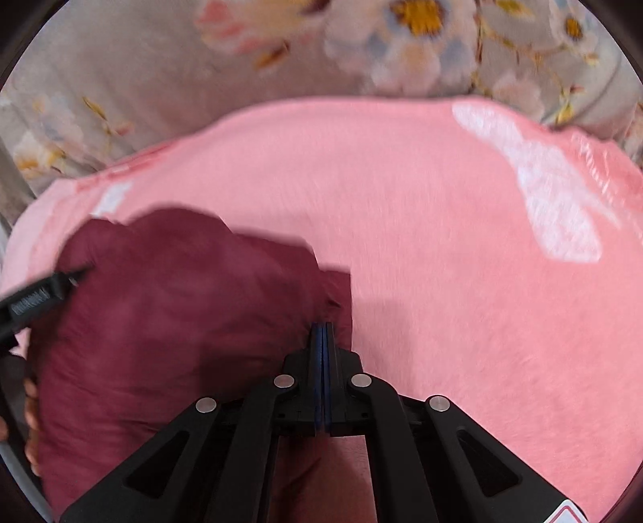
Estimate the distance from the camera to the jacket located at [181, 322]. [m] Digits only.
0.087
Estimate the distance from the camera to the pink cloth located at [442, 241]. [m] Digits only.
0.164
Estimate the distance from the camera to the spot at [262, 410]. [m] Digits only.
0.062
Estimate the distance from the camera to the spot at [281, 138]. [m] Digits only.
0.242
Estimate the distance from the camera to the spot at [313, 274]. [m] Digits only.
0.127
